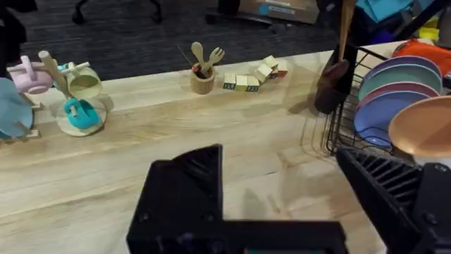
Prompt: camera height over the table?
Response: 568 millimetres.

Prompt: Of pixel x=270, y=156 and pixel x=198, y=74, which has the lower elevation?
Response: Pixel x=270, y=156.

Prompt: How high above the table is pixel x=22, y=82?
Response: 175 millimetres.

